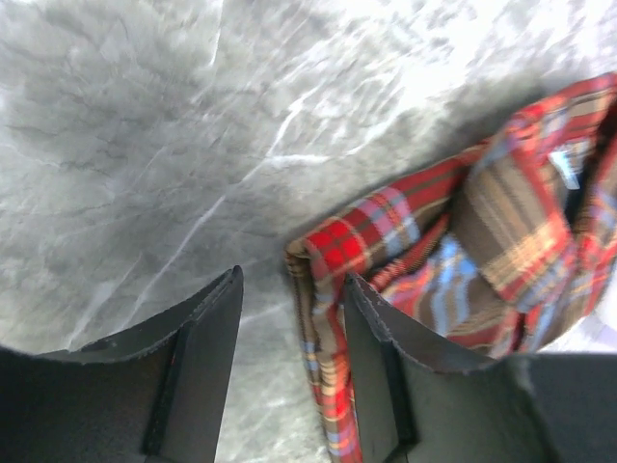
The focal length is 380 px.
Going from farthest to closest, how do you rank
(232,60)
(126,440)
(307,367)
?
1. (307,367)
2. (232,60)
3. (126,440)

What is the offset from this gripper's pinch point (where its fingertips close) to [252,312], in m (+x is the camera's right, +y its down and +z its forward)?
(-0.019, 0.018, 0.022)

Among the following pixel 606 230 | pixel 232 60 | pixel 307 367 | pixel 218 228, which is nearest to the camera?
pixel 232 60

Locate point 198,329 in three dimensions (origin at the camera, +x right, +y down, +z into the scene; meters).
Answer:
(-0.027, 0.023, 0.093)

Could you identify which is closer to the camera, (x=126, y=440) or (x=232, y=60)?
(x=126, y=440)

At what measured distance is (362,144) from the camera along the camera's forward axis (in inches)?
6.70

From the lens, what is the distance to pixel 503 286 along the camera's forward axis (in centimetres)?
18.9

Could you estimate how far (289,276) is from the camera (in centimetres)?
17.6

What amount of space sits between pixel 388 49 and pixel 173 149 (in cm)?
10.0

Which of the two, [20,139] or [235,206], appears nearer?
[20,139]

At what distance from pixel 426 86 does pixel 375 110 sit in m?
0.03

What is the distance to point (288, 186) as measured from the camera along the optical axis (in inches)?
6.17

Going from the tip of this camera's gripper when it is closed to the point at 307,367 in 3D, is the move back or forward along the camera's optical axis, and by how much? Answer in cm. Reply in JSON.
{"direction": "forward", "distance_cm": 6.0}

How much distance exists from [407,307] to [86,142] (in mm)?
141

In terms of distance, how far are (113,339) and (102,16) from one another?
0.280ft

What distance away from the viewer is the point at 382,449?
0.248 ft

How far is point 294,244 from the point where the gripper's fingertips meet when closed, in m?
0.01

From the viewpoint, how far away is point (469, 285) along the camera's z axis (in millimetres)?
186

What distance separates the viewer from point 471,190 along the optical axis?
17.0cm

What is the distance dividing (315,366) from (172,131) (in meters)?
0.14

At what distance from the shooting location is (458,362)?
39 millimetres

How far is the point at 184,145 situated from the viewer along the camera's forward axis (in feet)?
0.42

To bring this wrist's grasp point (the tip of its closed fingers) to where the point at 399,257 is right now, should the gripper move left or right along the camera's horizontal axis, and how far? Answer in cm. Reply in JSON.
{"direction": "right", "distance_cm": 4.7}

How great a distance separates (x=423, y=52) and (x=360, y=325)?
5.19 inches

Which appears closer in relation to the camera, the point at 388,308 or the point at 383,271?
the point at 388,308

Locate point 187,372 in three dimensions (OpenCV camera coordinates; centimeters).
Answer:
(-2.7, 3.2, 8.5)

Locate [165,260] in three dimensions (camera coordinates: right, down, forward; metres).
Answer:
(-0.052, 0.010, 0.139)
